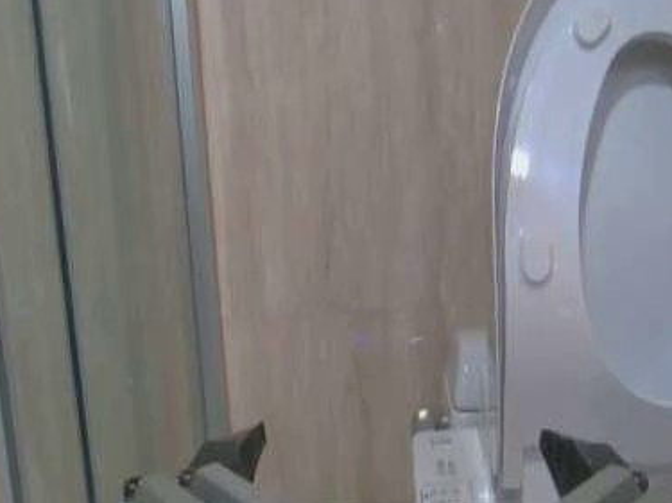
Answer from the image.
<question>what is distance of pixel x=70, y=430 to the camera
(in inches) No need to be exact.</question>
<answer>Around 25 inches.</answer>
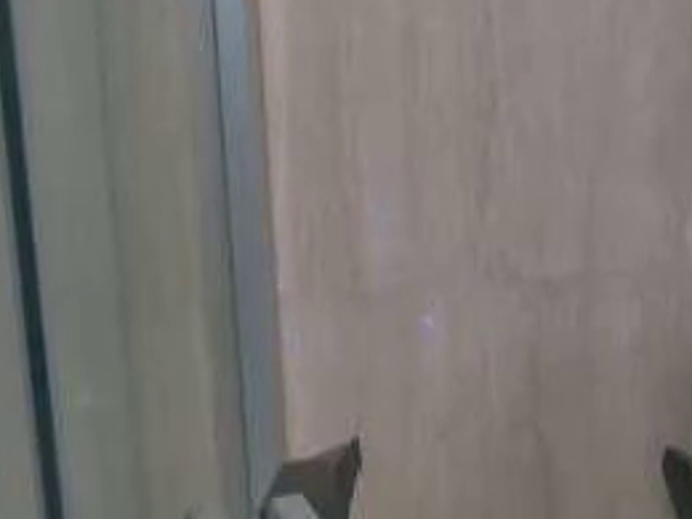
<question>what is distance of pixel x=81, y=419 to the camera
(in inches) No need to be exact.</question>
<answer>Around 19 inches.</answer>
